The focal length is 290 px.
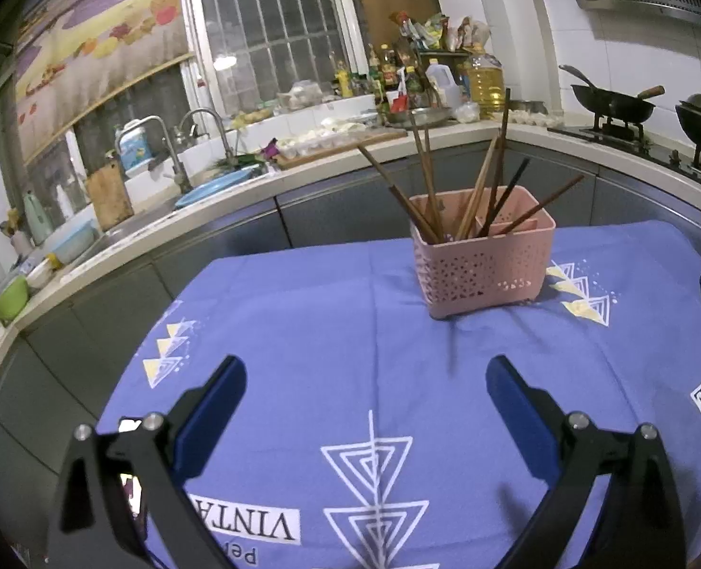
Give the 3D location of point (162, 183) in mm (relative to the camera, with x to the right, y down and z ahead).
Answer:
(-772, -405, 970)

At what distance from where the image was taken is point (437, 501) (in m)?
0.181

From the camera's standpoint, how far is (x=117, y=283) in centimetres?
63.1

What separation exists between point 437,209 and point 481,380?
199mm

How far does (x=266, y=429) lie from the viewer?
0.869 feet

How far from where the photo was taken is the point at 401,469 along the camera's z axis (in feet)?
0.691

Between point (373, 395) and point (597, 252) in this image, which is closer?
point (373, 395)

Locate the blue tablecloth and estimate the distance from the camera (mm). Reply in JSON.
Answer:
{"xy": [313, 341], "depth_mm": 352}

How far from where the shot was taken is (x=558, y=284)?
0.333 meters

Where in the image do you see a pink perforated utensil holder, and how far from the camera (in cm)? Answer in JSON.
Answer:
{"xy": [484, 265], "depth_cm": 29.3}

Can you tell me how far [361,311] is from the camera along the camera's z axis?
37.7 cm

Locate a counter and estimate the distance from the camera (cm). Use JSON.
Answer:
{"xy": [265, 190], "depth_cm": 67.2}

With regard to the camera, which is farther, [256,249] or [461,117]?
[461,117]

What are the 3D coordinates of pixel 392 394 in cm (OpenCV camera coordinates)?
(4.1, 10.8, 27.2)

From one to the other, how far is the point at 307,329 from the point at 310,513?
0.226 metres

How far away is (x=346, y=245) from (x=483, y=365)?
341 mm

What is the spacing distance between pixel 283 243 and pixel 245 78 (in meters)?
0.944

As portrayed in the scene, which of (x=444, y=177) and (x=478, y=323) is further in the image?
(x=444, y=177)

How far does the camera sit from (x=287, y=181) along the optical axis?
68.0 centimetres

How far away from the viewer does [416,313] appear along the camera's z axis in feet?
1.160
